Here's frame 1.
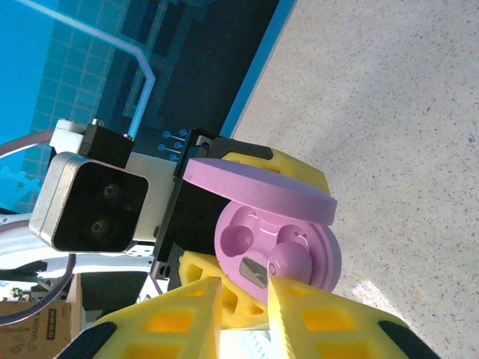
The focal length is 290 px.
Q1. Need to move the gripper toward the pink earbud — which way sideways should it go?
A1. right

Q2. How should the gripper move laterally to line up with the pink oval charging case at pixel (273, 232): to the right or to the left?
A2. right

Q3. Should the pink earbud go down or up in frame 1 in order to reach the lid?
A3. up

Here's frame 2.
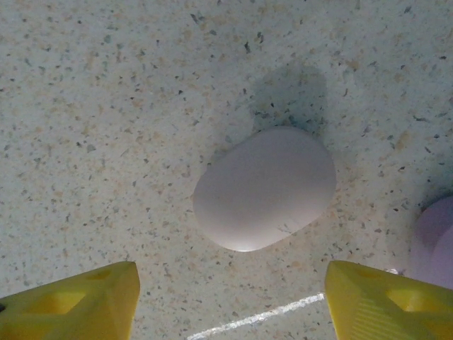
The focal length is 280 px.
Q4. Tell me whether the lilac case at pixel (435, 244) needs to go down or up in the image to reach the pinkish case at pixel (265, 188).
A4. up

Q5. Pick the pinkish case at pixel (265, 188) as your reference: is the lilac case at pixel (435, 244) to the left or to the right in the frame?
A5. right

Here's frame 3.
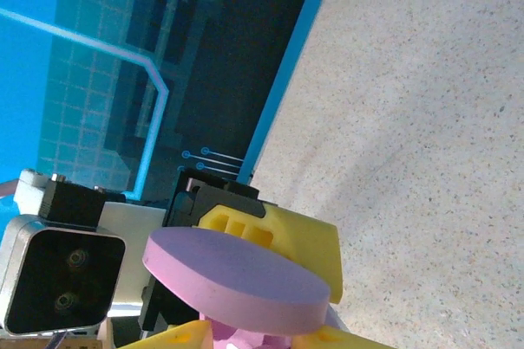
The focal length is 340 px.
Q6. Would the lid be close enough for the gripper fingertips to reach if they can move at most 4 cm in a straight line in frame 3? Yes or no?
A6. yes

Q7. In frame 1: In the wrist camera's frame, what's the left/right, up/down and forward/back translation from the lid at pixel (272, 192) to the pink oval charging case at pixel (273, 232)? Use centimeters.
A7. right by 0.4, down by 1.7, forward by 3.5

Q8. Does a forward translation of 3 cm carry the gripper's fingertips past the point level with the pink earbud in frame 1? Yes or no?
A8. yes

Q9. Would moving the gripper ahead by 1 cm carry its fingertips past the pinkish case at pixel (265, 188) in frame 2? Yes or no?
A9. no

